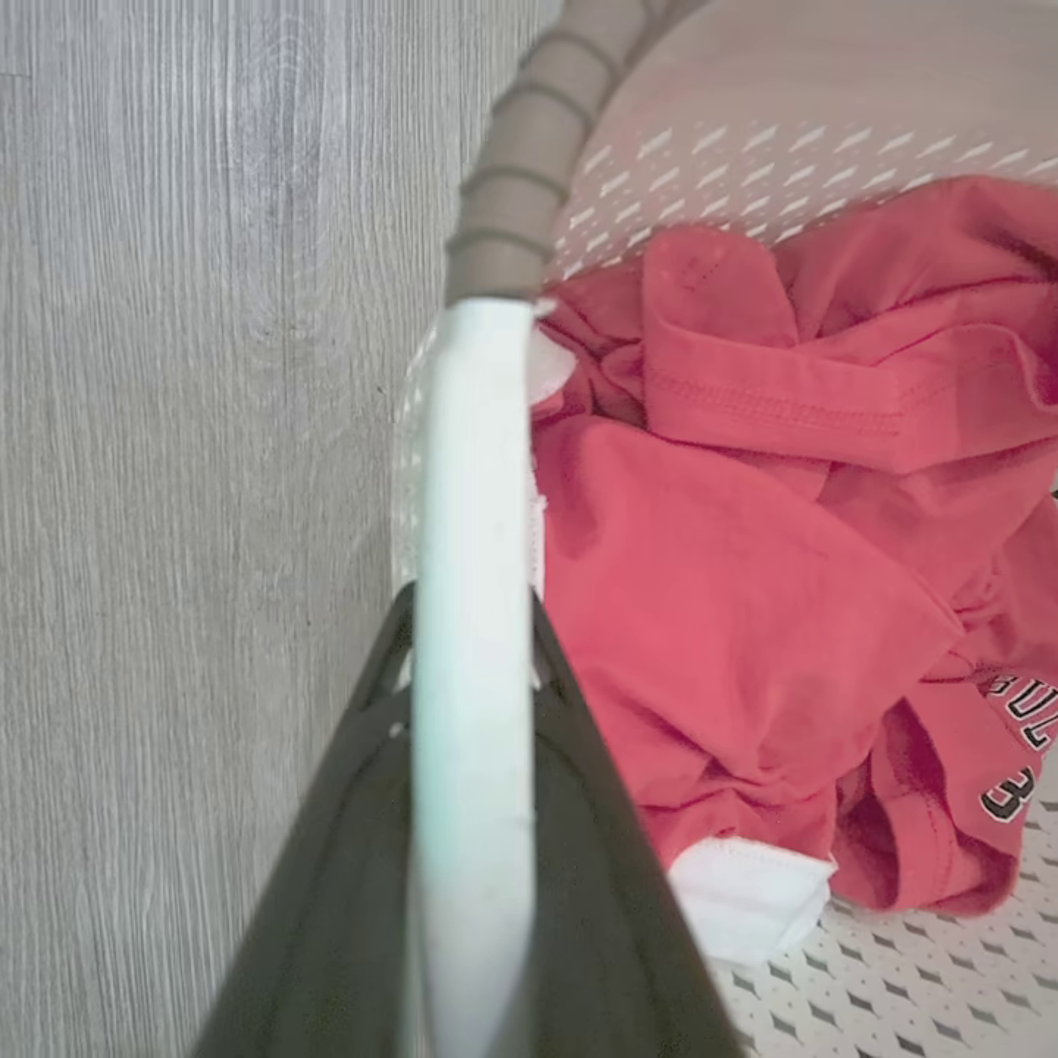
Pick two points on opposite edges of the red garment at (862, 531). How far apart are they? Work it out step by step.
True span ≈ 17.3 cm
Opposite edges: (793, 849), (938, 184)
Apparent span = √((938 − 793)² + (849 − 184)²) = 681 px
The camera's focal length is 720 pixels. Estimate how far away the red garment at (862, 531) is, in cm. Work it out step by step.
Distance from the camera = focal length × true span / apparent span = 720 × 17.3 / 681 = 18.3 cm
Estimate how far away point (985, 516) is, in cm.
19.4
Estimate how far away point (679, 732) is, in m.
0.17
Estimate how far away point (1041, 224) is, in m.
0.17
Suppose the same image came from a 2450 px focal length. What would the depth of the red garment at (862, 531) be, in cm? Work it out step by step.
Distance from the camera = focal length × true span / apparent span = 2450 × 17.3 / 681 = 62.2 cm
